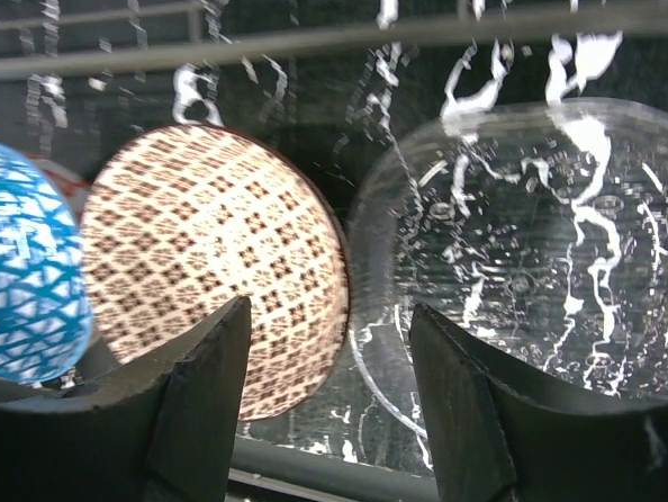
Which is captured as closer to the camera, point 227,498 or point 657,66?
point 657,66

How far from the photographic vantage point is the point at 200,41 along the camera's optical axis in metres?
0.210

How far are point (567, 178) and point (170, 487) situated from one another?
171 millimetres

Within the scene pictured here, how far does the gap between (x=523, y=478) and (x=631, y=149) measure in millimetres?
153

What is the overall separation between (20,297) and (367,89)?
6.74 inches

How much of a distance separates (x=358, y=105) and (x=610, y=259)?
0.401 ft

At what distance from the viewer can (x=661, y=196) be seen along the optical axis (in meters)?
0.166

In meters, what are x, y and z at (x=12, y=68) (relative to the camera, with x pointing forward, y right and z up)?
(0.247, -0.182, 0.104)

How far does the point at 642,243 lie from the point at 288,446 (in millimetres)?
200

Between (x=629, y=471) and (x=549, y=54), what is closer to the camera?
(x=629, y=471)

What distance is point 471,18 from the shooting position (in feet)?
0.568

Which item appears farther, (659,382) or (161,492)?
(659,382)

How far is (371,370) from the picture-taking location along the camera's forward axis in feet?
0.722

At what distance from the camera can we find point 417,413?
0.713ft

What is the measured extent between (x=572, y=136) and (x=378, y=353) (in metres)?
0.127

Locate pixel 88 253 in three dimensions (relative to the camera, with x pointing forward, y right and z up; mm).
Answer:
(177, -100, -1)

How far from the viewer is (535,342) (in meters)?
0.192

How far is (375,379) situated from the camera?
0.724 ft

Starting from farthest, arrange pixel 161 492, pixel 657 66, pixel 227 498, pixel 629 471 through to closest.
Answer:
pixel 227 498, pixel 657 66, pixel 161 492, pixel 629 471

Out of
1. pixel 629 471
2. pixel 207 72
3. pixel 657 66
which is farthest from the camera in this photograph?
pixel 207 72

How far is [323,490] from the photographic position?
0.252 metres

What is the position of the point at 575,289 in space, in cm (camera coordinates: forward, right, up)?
(18.3, 10.1, -1.6)

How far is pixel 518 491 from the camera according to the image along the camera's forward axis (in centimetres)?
6.4
